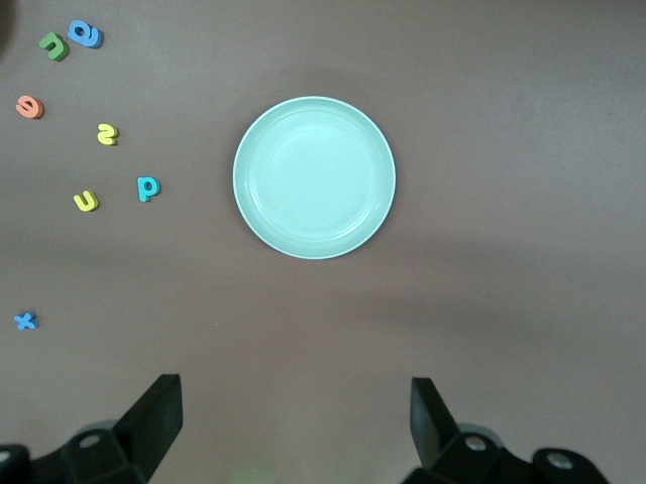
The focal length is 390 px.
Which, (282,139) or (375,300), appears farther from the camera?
(375,300)

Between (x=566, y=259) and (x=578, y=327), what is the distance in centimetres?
10.7

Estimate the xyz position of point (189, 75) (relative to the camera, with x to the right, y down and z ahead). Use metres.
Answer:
(-0.166, -0.205, 0.472)

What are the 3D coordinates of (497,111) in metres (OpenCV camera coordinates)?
(0.212, -0.164, 0.480)

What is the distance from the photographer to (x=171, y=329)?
1.842 ft

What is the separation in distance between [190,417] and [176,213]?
32.2 centimetres

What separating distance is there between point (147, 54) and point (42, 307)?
38.2 centimetres

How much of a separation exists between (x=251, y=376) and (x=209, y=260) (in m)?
0.187

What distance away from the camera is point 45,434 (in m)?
0.611

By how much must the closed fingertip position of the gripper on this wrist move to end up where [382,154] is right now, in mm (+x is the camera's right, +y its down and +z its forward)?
(80, -168, 312)

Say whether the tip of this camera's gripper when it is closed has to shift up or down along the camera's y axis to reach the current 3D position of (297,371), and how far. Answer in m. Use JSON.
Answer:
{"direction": "down", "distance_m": 0.130}

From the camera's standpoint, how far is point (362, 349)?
56.5 cm

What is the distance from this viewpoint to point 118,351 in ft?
1.876

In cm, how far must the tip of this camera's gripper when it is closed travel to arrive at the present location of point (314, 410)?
47.3

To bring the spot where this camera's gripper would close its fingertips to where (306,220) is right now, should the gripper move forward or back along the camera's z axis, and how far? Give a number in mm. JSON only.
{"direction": "forward", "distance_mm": 348}

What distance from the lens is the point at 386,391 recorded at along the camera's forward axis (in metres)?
0.583

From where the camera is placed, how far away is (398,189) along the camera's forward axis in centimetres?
50.6

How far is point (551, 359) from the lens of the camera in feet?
1.860

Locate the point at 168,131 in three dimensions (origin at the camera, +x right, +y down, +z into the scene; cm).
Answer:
(-19.8, -14.1, 48.9)

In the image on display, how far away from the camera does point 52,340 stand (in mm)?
568

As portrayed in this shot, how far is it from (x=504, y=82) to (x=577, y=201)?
18.5cm

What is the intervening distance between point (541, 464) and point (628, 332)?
0.602 metres

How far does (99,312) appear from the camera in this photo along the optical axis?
1.822ft

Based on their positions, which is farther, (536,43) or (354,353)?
(354,353)

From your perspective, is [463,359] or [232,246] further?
[463,359]
